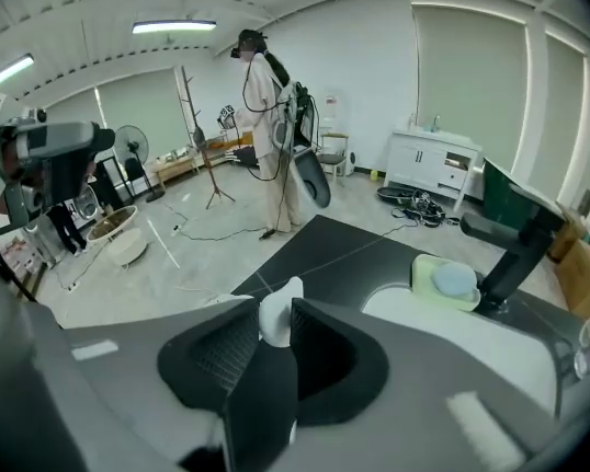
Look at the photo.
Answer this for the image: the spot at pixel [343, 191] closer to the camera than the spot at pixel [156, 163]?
yes
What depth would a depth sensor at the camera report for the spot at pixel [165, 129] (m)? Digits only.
2.57
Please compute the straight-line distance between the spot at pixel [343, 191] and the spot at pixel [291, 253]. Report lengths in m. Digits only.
1.97
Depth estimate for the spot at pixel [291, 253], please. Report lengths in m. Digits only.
0.33
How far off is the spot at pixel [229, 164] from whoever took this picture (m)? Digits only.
3.42
